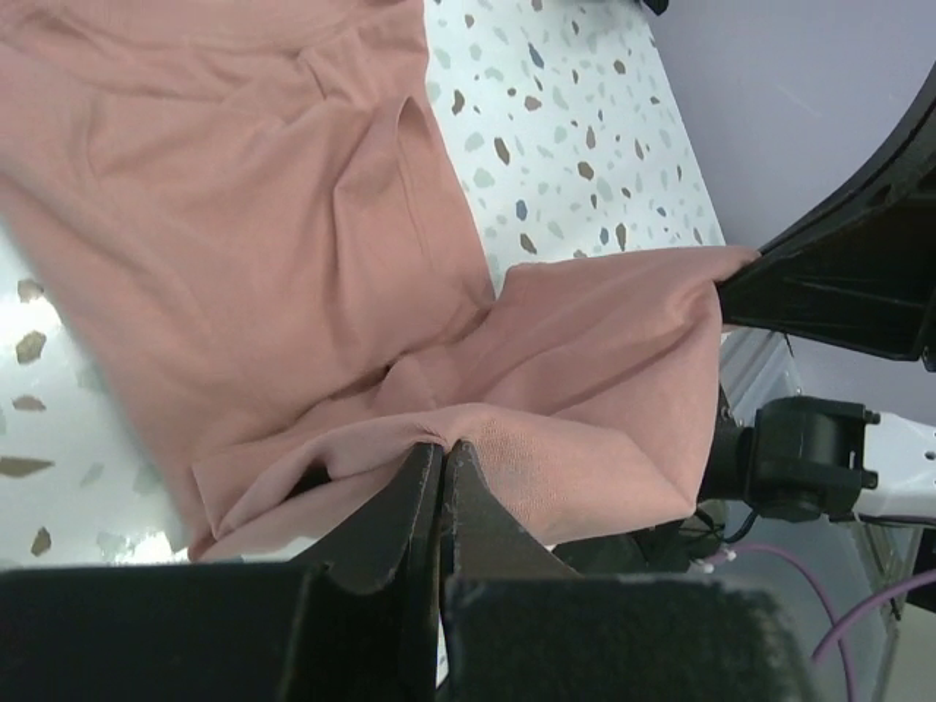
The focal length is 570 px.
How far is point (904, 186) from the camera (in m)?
0.187
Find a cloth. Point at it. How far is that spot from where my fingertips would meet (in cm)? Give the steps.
Where the fingertips would meet: pixel (445, 450), depth ≈ 14.8 cm
Cloth: pixel (231, 201), depth ≈ 28.7 cm
Ahead = object depth - fingertip depth = 28.7 - 14.8 = 13.9 cm
Right of the fingertips ≈ -11.6 cm
Down from the fingertips ≈ -10.3 cm
Straight-line distance = √(ahead² + right² + down²) = √(13.9² + (-11.6)² + (-10.3)²) = 20.8 cm
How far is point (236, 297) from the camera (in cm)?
27.9
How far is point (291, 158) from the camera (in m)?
0.311
